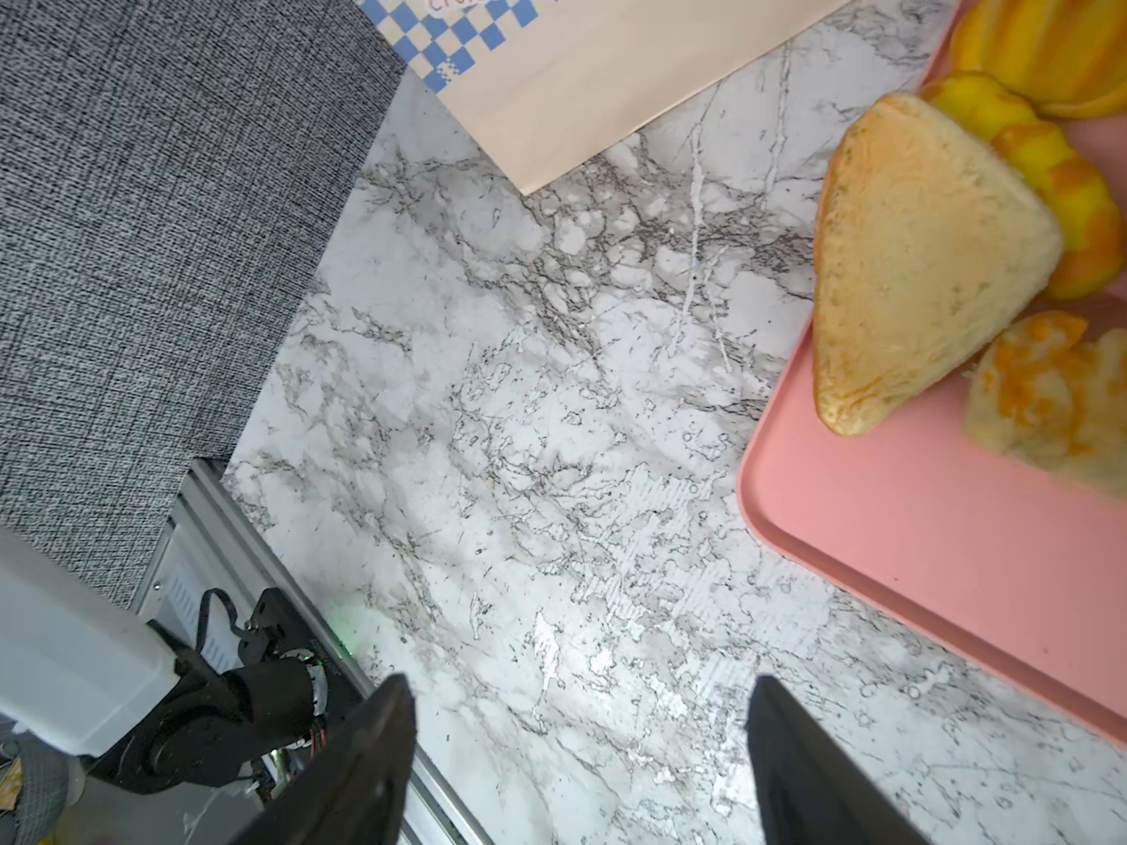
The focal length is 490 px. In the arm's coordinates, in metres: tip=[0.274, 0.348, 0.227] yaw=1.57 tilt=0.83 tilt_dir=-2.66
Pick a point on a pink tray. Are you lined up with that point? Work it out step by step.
Pink tray: at (1103, 603)
Going straight down, the gripper lands at: (747, 606)
Offset right in the picture ≈ 0.149 m
Offset up in the picture ≈ 0.006 m
Picture right, in the arm's axes = (cos(yaw), sin(yaw)) = (cos(1.57), sin(1.57)) = (0.001, 1.000)
Picture up, in the arm's axes = (-sin(yaw), cos(yaw)) = (-1.000, 0.001)
Move = offset right × picture right + offset up × picture up = 0.149 × (0.001, 1.000) + 0.006 × (-1.000, 0.001) = (-0.006, 0.149) m
Target = tip + move = (0.274, 0.348) + (-0.006, 0.149) = (0.268, 0.497) m
Distance to move = √((-0.006)² + 0.149²) = 0.149 m
Lined up (within 0.02 m)? 0.149 ≥ 0.02, so no
